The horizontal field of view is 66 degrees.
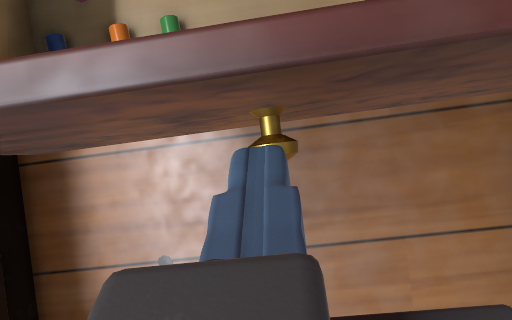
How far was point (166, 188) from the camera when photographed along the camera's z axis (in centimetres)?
65.5

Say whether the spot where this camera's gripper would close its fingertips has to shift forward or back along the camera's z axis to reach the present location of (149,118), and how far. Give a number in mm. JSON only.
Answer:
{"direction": "forward", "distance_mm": 33}

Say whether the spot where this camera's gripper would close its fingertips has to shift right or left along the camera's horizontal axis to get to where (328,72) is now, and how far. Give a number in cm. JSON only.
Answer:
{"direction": "right", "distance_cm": 2.1}

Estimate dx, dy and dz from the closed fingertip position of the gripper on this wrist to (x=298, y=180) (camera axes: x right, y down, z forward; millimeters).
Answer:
(65, 26, 474)

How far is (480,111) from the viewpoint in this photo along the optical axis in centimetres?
60.2

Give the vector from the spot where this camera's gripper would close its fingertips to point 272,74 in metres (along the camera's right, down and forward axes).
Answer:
(0.002, -0.033, -0.035)

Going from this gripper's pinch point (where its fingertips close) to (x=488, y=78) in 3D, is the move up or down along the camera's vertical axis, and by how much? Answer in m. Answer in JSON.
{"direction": "up", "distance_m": 0.048}

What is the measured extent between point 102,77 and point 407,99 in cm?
20.1

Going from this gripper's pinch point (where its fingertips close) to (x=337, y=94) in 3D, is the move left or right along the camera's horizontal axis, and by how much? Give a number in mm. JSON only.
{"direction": "right", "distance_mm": 36}

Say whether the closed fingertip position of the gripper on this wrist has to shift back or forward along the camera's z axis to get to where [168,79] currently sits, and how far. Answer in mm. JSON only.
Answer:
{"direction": "back", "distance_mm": 40}

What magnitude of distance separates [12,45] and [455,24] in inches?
11.89

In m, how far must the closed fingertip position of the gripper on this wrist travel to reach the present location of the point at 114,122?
0.080

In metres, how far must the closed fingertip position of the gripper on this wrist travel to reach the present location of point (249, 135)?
0.483

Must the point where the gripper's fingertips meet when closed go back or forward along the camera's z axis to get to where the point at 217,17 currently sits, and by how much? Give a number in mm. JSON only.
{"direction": "forward", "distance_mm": 145}

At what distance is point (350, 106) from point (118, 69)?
172 millimetres

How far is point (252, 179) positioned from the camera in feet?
0.431

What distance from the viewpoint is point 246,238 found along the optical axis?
10.7 centimetres

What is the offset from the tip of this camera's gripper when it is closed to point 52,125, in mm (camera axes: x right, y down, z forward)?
(-91, -22, 15)

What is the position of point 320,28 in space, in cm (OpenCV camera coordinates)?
(1.8, -3.7, 11.3)

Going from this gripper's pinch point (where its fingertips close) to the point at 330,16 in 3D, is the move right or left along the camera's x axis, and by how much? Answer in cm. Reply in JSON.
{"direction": "right", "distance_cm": 1.8}
